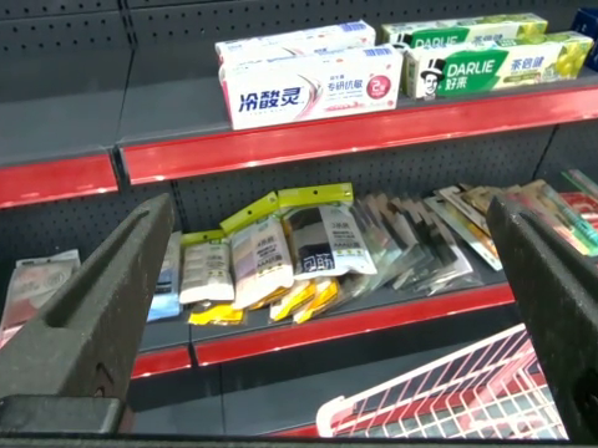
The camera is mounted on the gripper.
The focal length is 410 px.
Q1. what is distance of the surface at (x=353, y=345) to the camera
[cm] Answer in JSON.
A1. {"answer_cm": 114.6}

Q2. what is distance of the surface at (x=107, y=70) to the camera
[cm] Answer in JSON.
A2. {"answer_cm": 57.8}

Q3. what is distance of the surface at (x=243, y=181) to the camera
[cm] Answer in JSON.
A3. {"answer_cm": 85.1}

Q4. what is distance of the surface at (x=594, y=199) to the camera
[cm] Answer in JSON.
A4. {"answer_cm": 105.2}

Q5. what is distance of the surface at (x=41, y=191) to the camera
[cm] Answer in JSON.
A5. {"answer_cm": 42.9}

Q6. what is distance of the surface at (x=182, y=250) to the camera
[cm] Answer in JSON.
A6. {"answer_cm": 85.0}

